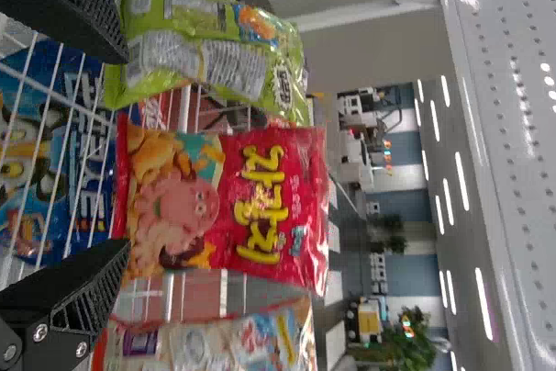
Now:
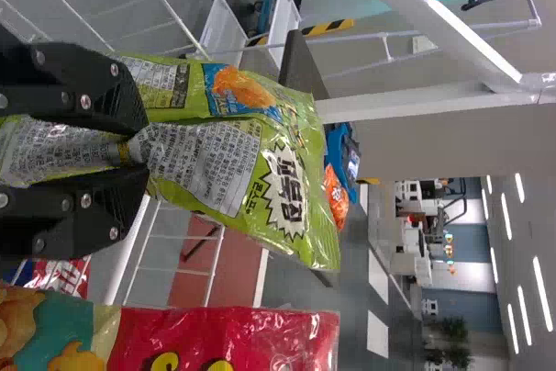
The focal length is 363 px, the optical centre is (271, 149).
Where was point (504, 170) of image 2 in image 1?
[429, 75]
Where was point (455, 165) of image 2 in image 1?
[389, 74]
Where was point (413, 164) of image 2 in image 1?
[354, 77]
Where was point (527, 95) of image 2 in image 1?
[418, 5]
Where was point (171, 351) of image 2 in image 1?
[250, 145]
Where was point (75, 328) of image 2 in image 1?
[201, 140]
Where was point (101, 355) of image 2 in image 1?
[219, 149]
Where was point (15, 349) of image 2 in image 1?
[179, 148]
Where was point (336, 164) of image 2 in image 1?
hidden
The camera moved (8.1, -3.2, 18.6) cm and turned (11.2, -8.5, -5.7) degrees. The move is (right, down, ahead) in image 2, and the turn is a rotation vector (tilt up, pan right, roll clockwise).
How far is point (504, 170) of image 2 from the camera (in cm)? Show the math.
Match in image 1: (429, 75)
Lens distortion: small
Without the rotation = (429, 75) rotated by (-11.2, 8.5, 5.7) degrees = (498, 164)
Parallax in x = 498 − 504 = -6 px, too small to triangulate
Estimated depth ≈ 202.1 cm
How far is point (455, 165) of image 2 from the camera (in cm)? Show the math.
Match in image 1: (389, 74)
Lens distortion: small
Without the rotation = (389, 74) rotated by (-11.2, 8.5, 5.7) degrees = (453, 159)
Parallax in y = 159 − 165 = -6 px, too small to triangulate
Estimated depth ≈ 206.9 cm
